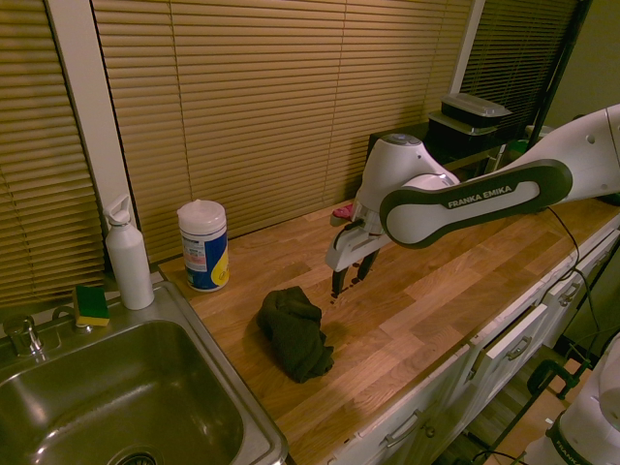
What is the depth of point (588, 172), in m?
0.483
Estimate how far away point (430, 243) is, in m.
0.590
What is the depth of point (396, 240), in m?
0.606
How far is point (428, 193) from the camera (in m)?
0.568
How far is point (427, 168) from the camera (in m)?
0.647
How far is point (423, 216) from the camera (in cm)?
56.7
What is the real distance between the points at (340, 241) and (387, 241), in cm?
16.5
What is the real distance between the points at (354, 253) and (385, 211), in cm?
16.0
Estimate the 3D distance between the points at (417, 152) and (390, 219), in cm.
13.5
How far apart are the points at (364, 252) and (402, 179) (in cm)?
18.0
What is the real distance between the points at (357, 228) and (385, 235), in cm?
10.3
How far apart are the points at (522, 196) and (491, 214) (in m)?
0.044
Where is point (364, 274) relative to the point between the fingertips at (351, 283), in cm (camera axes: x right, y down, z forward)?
3.3, -1.8, 1.8
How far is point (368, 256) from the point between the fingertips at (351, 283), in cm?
7.3
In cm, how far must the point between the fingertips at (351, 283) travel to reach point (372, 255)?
8.0
